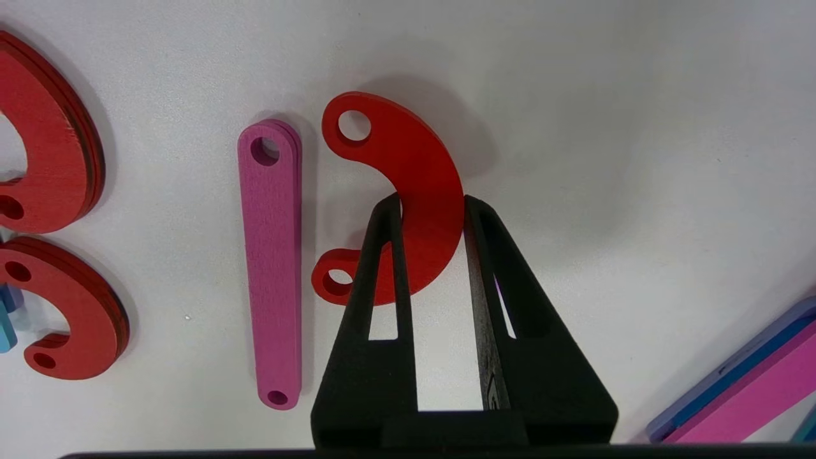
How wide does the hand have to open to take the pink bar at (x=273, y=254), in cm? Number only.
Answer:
1.9
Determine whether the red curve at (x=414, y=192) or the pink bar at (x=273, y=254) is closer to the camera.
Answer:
red curve
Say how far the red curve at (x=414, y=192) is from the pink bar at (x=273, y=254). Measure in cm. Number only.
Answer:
5.7
